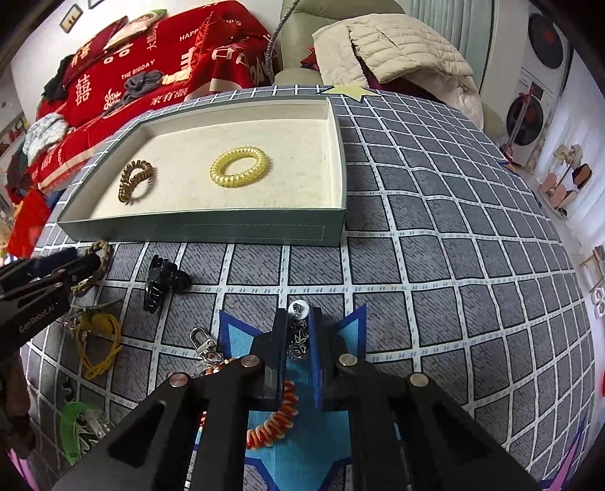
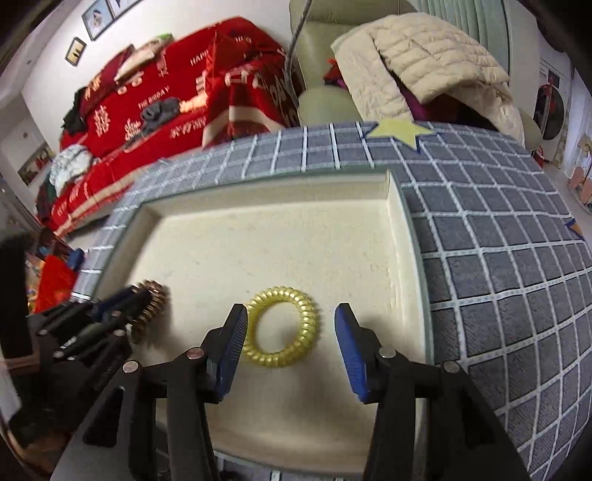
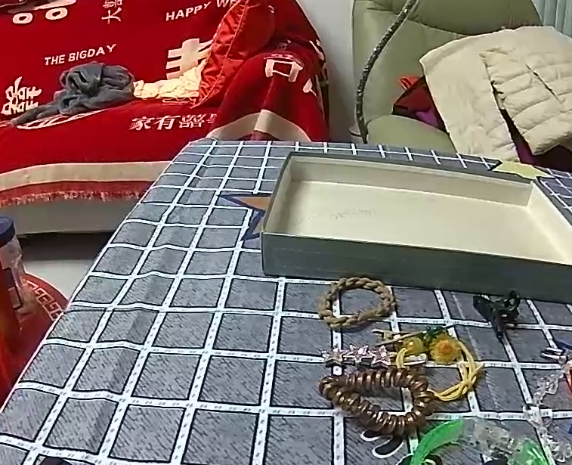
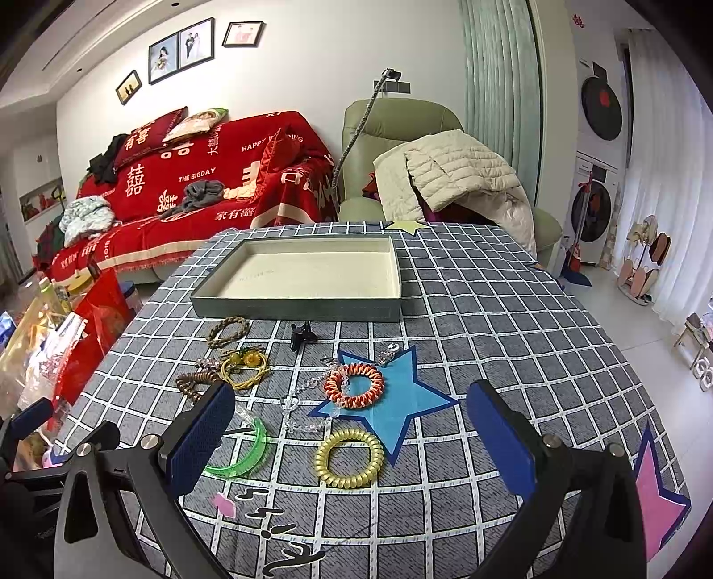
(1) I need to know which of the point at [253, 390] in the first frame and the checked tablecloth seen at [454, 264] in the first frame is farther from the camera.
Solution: The checked tablecloth seen at [454, 264] in the first frame.
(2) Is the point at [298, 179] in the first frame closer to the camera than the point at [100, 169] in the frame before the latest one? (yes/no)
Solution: Yes.
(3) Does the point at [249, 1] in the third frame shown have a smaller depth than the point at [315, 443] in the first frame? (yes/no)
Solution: No.
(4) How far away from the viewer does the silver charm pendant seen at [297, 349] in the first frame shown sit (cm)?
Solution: 11.7 centimetres.
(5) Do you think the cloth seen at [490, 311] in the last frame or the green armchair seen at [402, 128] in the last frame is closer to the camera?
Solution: The cloth.
